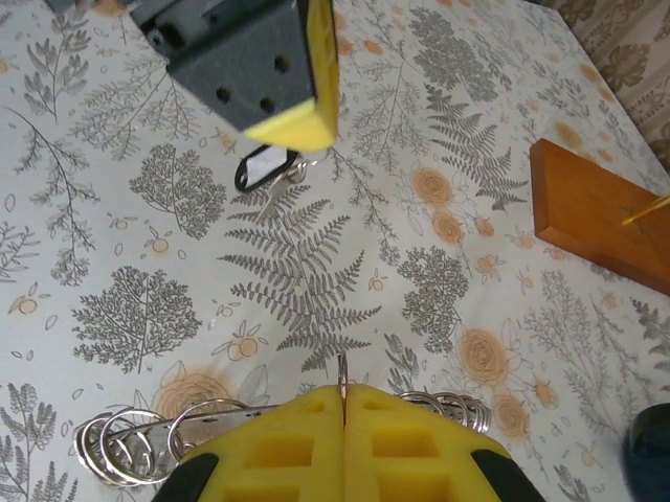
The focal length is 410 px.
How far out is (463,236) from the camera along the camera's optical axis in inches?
13.34

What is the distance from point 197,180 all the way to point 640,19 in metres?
0.645

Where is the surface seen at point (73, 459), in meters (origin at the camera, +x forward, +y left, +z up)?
(0.186, 0.121, -0.096)

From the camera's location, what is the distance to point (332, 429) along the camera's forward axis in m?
0.071

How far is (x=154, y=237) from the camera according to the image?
248 mm

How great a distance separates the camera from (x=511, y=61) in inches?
20.28

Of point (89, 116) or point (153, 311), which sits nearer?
point (153, 311)

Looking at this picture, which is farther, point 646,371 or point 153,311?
point 646,371

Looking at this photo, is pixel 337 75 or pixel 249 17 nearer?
pixel 249 17

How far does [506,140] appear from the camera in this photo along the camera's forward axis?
1.400ft

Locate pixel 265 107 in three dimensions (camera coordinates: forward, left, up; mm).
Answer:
(156, 28, 55)

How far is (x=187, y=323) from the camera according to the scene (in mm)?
231

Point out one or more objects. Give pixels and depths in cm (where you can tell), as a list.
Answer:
- keyring [157, 420]
- keys [267, 167]: 20.3 cm

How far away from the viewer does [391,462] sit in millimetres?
60

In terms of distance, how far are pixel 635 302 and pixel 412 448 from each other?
403mm

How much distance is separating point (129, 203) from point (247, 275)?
0.281 ft

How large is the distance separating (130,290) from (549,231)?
13.22 inches

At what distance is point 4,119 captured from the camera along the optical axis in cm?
25.0
